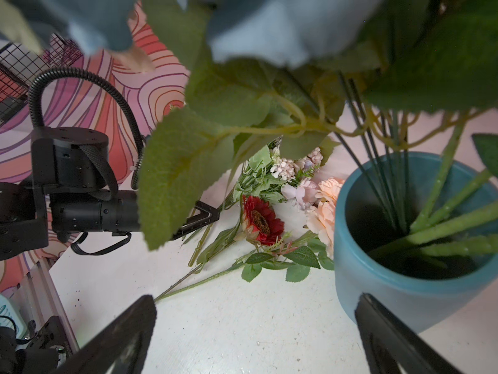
Input: To pass between the red daisy at <264, 229> and the blue vase at <417, 294> without going around either, which side of the blue vase at <417, 294> should the fingers skim past, left or right?
Output: left
Input: Reading the image from right to left, which do you come to first, the stem at <446, 165> or the red daisy at <264, 229>?
Output: the stem
Input: If someone wrongly assumed the blue vase at <417, 294> and the red daisy at <264, 229> were equally far from the camera, would they underestimate or overestimate how big the red daisy at <264, 229> is compared with the blue vase at <417, 294>?
Output: underestimate
